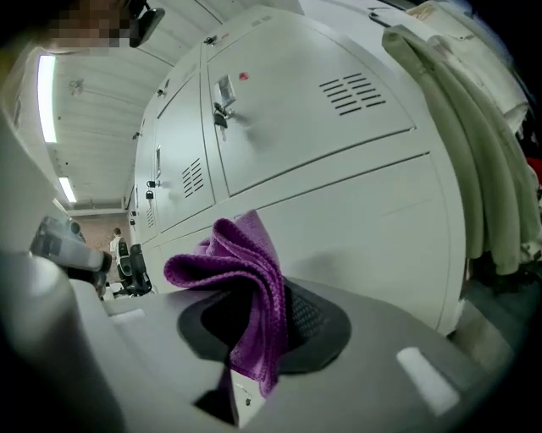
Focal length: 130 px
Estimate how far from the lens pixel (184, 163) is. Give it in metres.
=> Depth: 0.241 metres.
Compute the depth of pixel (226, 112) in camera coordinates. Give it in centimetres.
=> 17.3 centimetres.
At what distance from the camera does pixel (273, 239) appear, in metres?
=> Maybe 0.158 metres.
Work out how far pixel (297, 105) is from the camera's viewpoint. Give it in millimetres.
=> The camera is 135 millimetres from pixel (297, 105).
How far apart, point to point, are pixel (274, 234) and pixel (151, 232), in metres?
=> Somewhere around 0.467 metres.
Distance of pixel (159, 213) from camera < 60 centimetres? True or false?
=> true
